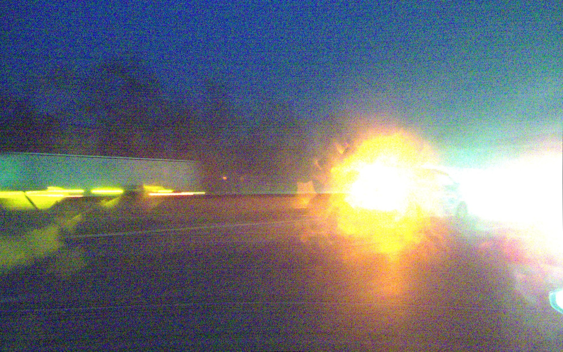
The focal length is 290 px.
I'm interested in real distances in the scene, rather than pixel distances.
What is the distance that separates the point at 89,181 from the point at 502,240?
93.0ft

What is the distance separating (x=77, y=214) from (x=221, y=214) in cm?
399

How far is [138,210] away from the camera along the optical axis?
8620 millimetres

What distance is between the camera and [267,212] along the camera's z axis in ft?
34.8

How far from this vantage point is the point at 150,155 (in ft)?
89.9

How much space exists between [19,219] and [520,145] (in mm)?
61773

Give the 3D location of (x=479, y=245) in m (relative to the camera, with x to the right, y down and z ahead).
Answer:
(4.63, 1.52, 6.82)

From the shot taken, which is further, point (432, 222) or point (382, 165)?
point (432, 222)

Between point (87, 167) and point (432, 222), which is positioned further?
point (87, 167)

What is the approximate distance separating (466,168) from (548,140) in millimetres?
14831

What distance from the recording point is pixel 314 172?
31.8 feet

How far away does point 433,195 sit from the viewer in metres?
10.5

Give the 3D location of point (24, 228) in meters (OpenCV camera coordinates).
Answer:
(-6.38, 1.19, 7.10)

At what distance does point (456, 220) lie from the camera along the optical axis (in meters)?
10.7

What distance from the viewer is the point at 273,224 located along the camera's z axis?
875 cm

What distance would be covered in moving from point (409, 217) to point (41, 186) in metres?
27.3

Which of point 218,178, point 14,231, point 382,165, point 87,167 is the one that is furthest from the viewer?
point 218,178

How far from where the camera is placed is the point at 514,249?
6.49 metres

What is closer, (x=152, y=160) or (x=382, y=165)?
(x=382, y=165)

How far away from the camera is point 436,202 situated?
1057cm

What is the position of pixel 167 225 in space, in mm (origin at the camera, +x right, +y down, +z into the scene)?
(-3378, 1330, 8391)

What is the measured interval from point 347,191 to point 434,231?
2.75 metres

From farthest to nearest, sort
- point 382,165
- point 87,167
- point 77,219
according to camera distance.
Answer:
point 87,167 → point 382,165 → point 77,219
